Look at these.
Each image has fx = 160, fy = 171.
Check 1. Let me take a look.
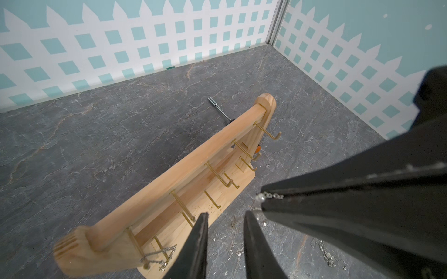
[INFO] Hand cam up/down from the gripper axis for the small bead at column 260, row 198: up
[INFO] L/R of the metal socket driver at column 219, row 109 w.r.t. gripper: left
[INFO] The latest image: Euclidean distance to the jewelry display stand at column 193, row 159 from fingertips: 7.0 centimeters
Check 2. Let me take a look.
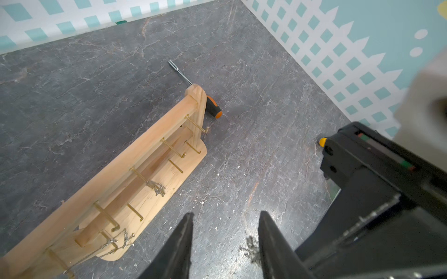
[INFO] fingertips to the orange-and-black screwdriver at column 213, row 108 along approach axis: 30.4 centimeters
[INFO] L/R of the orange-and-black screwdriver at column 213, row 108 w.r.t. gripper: left
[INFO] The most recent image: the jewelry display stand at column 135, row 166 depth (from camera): 16.2 centimeters
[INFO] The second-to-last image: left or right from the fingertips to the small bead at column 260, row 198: right
